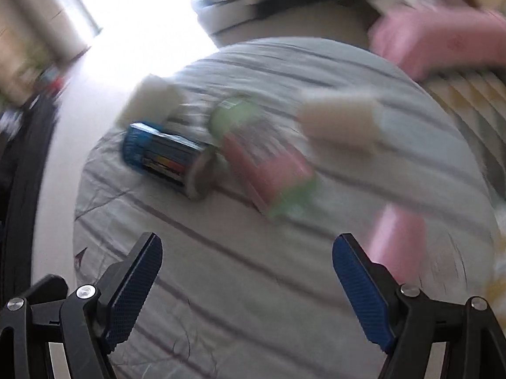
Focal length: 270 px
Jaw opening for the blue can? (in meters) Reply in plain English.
The true width of the blue can is 0.053 m.
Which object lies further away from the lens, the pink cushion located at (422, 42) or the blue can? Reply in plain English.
Measured from the camera, the farther of the pink cushion located at (422, 42) and the blue can is the pink cushion.
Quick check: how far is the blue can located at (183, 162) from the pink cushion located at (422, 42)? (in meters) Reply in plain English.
The pink cushion located at (422, 42) lies at a distance from the blue can located at (183, 162) of about 0.784 m.
